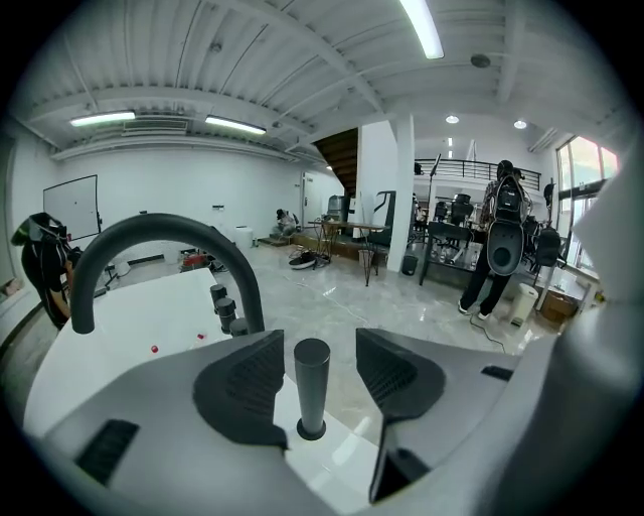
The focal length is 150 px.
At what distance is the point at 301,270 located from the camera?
2.41 metres

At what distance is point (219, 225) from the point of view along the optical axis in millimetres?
3538

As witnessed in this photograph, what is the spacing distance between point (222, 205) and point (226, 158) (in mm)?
1251

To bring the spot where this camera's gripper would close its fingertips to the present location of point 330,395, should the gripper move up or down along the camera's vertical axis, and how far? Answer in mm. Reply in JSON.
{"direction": "down", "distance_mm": 690}

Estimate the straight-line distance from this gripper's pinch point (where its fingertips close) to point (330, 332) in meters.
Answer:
1.17

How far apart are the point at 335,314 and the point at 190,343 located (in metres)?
1.13

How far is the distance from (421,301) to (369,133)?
3285 millimetres

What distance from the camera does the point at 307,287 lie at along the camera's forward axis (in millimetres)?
1864

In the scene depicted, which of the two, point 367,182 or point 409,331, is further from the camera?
point 367,182

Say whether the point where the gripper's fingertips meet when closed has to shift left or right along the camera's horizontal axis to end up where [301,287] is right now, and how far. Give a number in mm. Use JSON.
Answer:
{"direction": "left", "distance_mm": 270}

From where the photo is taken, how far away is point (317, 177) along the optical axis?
5430mm

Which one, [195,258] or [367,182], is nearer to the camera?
[195,258]

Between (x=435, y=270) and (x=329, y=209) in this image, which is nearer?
(x=435, y=270)

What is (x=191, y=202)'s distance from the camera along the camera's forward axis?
9.393 ft

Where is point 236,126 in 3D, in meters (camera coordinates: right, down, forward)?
(-1.641, -2.505, 2.157)

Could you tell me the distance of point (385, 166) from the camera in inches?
117.57

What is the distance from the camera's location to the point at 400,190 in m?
2.18

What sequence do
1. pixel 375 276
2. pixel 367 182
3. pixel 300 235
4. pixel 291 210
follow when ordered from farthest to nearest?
pixel 291 210 → pixel 300 235 → pixel 367 182 → pixel 375 276

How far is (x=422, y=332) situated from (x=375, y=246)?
2.07m

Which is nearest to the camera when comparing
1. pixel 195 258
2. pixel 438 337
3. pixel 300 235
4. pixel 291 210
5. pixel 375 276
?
pixel 438 337

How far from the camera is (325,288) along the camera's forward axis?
184.8 centimetres

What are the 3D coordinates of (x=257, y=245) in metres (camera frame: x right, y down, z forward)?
(-1.788, -0.310, 3.968)

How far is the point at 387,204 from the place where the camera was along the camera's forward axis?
277.1 centimetres

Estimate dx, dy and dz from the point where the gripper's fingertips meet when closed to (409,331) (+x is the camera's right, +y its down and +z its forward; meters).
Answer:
(0.729, 0.581, 1.009)

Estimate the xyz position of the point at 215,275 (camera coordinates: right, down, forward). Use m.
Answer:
(-1.612, 0.287, 2.021)

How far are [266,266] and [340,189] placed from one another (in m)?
4.74

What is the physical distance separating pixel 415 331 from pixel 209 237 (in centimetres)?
149.5
